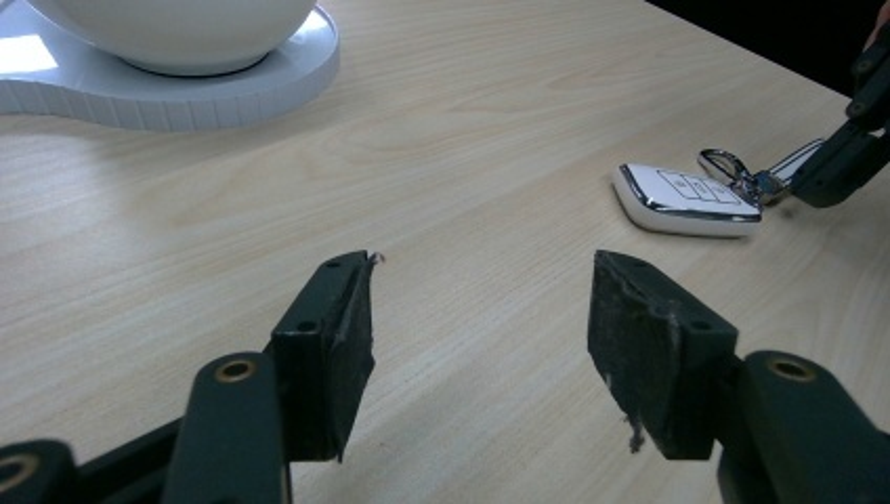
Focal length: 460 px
Based on the photo, the length of the fob located at 674,202 is estimated at 0.070 metres.
The fob located at 674,202 lies at roughly 0.217 metres from the camera.
